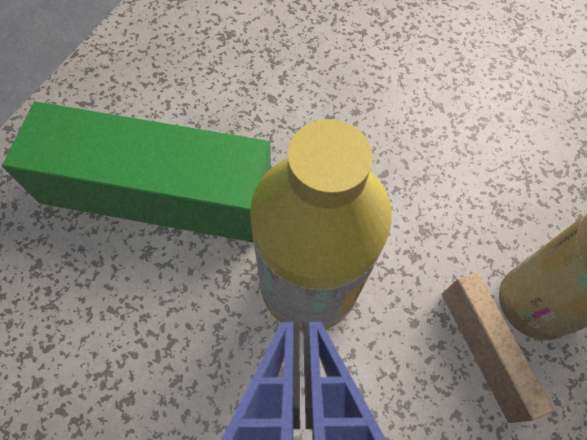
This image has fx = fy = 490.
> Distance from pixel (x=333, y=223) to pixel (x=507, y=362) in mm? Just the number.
145
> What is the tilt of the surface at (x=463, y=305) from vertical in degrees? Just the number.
0
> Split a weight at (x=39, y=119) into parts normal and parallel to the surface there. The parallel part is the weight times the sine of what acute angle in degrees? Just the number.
0
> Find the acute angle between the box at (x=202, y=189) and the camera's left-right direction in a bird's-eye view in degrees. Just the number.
11
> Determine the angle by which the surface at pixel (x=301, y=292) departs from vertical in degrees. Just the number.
0
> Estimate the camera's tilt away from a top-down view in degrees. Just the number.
24
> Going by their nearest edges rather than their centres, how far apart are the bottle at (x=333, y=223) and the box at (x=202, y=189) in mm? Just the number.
12
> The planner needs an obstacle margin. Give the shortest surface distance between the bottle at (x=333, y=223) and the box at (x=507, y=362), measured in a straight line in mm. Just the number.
52
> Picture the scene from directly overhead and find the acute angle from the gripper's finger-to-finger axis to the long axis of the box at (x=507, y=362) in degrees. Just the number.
69
